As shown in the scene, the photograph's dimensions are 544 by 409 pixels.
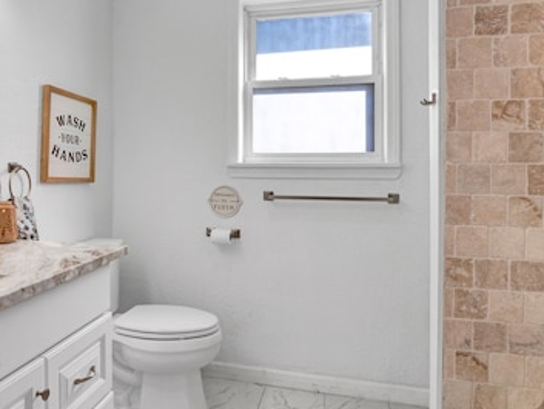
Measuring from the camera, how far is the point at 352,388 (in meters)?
2.54

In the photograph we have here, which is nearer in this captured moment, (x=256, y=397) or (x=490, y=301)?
(x=490, y=301)

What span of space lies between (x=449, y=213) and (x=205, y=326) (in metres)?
1.10

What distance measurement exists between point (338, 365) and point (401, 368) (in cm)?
29

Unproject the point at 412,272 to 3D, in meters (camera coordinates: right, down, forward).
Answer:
(0.65, 0.32, 2.46)

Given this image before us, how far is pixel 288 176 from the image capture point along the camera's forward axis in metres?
2.49

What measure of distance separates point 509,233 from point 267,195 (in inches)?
46.1

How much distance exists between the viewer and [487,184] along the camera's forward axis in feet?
5.14

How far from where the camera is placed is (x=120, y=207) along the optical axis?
8.65ft

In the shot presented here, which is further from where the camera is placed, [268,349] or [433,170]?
[268,349]

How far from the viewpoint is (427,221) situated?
244 centimetres

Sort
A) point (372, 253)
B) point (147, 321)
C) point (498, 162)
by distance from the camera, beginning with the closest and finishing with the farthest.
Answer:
1. point (498, 162)
2. point (147, 321)
3. point (372, 253)

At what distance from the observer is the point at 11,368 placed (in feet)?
3.37

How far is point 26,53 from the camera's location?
5.97ft

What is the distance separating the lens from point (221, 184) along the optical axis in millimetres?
2546

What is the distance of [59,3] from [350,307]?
6.69ft

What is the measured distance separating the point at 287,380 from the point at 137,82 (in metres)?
1.78

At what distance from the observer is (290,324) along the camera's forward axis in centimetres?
257

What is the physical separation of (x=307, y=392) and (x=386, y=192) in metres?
1.08

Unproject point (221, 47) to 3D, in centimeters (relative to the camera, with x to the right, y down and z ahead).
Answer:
(-28, -84, 249)

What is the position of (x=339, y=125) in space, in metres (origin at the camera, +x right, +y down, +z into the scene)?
(0.34, -0.42, 2.56)

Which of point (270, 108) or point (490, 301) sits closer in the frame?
point (490, 301)

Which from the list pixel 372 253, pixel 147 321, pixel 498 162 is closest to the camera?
pixel 498 162
